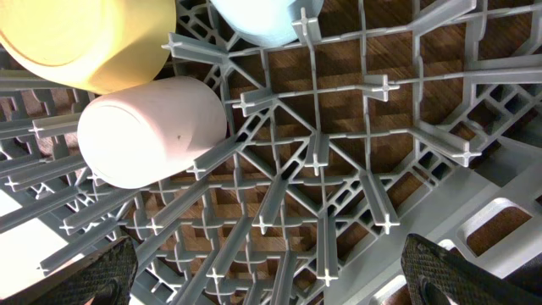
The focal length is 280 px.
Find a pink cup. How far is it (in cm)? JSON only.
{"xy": [152, 127], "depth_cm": 15.2}
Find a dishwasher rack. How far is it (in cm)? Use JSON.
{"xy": [340, 169], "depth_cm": 24.2}
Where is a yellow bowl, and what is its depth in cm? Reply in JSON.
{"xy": [85, 42], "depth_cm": 16.1}
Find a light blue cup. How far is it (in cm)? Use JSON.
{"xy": [263, 20], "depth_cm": 15.6}
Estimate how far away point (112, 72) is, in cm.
18.0
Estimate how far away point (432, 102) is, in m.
0.218
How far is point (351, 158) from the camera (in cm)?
23.0
